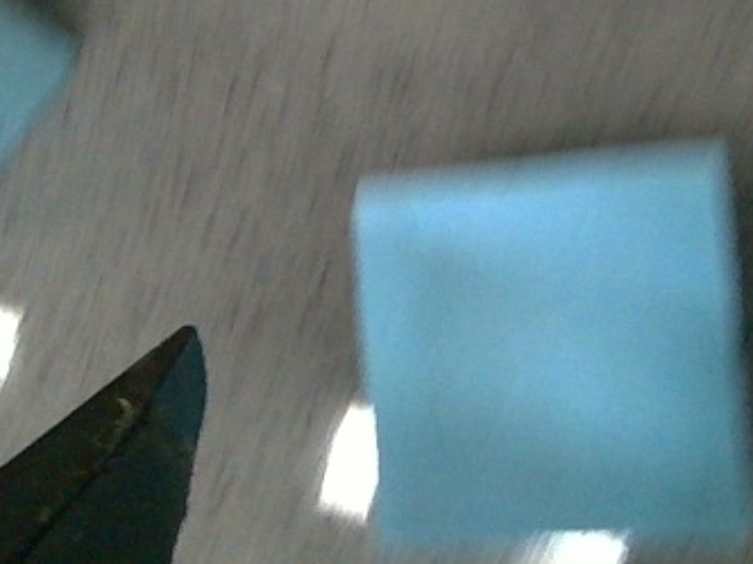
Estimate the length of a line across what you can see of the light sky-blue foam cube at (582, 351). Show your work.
True span ≈ 5.6 cm
Endpoints: (364, 364), (740, 342)
Span in the image = √((740 - 364)² + (364 - 342)²) = 377 px
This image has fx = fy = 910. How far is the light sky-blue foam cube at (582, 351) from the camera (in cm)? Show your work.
Depth = focal length · true span / span in the image = 910 · 5.6 / 377 = 13.5 cm
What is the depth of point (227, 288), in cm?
20.8
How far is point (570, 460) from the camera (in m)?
0.130
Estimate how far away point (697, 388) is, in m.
0.129
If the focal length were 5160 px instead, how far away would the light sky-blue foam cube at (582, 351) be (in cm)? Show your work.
Depth = focal length · true span / span in the image = 5160 · 5.6 / 377 = 76.6 cm
